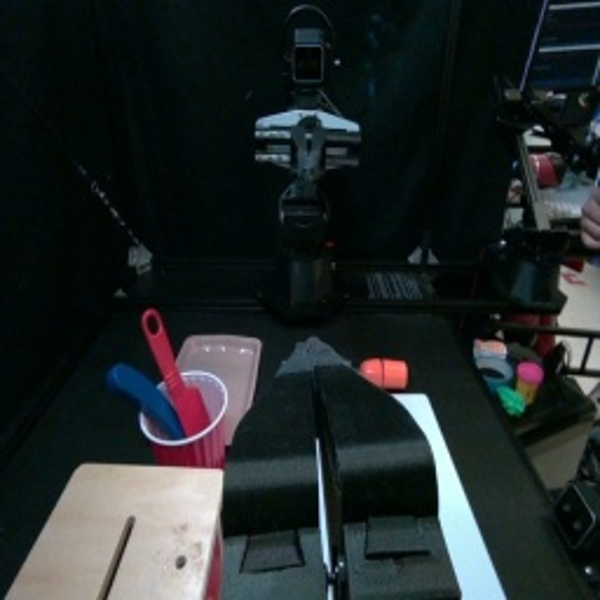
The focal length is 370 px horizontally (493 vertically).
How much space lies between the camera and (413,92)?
31.87 inches

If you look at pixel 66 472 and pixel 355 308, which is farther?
pixel 355 308

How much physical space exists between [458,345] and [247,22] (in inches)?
26.36

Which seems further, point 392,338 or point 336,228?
point 336,228

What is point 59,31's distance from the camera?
660mm

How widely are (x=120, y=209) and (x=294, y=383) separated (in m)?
0.883

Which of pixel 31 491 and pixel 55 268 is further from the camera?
pixel 55 268

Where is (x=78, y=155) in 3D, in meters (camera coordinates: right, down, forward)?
(-0.440, -0.219, 0.710)

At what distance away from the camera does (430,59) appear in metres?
0.786

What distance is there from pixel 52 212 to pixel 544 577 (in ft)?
2.696

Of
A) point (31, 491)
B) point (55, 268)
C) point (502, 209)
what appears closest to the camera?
point (31, 491)

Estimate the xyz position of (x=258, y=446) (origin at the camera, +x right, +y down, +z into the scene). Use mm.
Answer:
(-9, 23, 79)

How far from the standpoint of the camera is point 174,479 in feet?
1.112

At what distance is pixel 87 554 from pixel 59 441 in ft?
1.004

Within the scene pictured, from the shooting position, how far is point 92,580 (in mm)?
274

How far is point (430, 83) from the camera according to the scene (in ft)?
2.632

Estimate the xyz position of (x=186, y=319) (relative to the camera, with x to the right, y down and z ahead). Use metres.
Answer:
(-0.242, 0.023, 0.759)

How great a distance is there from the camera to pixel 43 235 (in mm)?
619

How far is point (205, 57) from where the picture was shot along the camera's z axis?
0.812 m

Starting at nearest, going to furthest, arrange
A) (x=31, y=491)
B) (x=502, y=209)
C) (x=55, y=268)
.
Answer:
(x=31, y=491), (x=55, y=268), (x=502, y=209)

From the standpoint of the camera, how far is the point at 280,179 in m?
0.889

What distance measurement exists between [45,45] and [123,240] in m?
0.329

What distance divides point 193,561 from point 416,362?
0.476 metres
